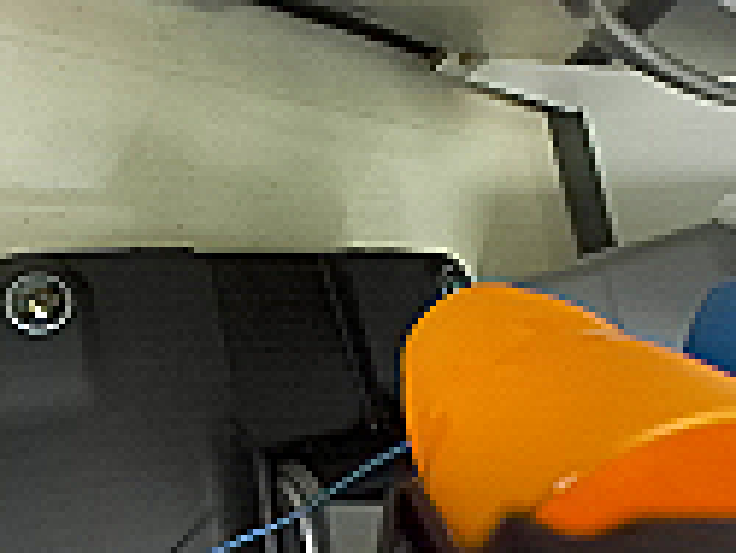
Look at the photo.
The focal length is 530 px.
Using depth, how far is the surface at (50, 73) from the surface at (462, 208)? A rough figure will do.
89 centimetres
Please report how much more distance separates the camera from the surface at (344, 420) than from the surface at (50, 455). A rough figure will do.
19 centimetres
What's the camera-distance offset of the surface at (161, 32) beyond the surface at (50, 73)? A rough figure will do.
13 centimetres
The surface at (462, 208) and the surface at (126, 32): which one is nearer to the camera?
The surface at (126, 32)
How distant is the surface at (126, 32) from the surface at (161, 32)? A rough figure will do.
6 centimetres
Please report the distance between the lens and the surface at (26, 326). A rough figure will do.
45 centimetres
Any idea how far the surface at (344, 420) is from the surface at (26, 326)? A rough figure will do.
35 centimetres
